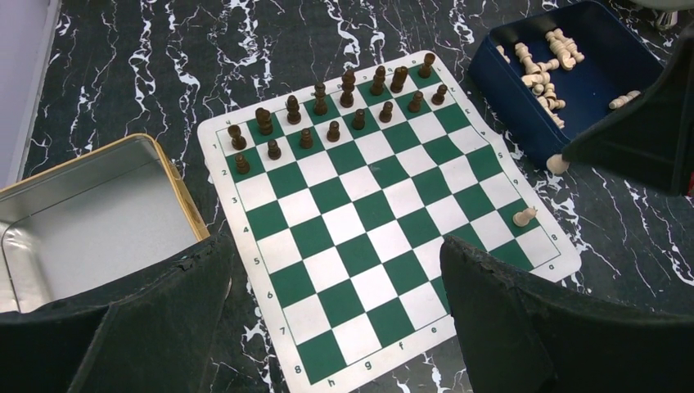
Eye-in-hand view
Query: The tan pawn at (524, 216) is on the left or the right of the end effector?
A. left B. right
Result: B
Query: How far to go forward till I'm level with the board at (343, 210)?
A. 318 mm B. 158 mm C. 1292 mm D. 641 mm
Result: B
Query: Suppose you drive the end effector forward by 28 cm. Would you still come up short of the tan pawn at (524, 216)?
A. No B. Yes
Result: A
